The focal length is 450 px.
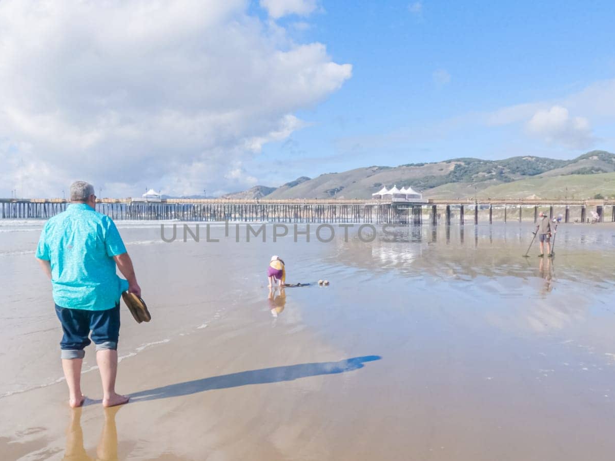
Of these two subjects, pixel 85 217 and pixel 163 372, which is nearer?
pixel 85 217

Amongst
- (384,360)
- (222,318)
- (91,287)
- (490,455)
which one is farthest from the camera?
(222,318)

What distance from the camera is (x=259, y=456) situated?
9.31 feet

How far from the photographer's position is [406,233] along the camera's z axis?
115 ft

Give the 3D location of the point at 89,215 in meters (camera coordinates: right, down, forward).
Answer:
(-1.75, -0.12, 3.46)

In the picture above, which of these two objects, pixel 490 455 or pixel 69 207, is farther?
pixel 69 207

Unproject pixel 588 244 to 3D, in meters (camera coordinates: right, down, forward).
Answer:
(13.72, 0.70, 23.02)

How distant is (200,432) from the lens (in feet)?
10.4

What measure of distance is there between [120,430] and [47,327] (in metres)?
3.85

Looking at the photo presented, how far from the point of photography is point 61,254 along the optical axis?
3437 millimetres

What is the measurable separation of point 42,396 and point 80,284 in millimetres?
1226

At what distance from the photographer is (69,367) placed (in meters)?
3.47

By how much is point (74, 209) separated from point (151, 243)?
69.9ft

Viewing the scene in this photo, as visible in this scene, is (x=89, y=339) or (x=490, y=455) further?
(x=89, y=339)

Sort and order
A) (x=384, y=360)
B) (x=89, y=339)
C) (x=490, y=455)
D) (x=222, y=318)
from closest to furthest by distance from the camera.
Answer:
(x=490, y=455) < (x=89, y=339) < (x=384, y=360) < (x=222, y=318)

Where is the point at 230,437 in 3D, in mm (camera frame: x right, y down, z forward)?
(-537, 1442, 3081)

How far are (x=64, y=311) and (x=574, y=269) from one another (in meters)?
12.8

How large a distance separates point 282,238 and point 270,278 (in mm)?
19932

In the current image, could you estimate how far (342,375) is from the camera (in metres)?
4.34

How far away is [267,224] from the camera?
205 ft

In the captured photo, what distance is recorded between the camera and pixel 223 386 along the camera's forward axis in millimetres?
4045

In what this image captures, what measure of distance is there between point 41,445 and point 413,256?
47.8ft

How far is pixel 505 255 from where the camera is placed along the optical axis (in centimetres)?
1692
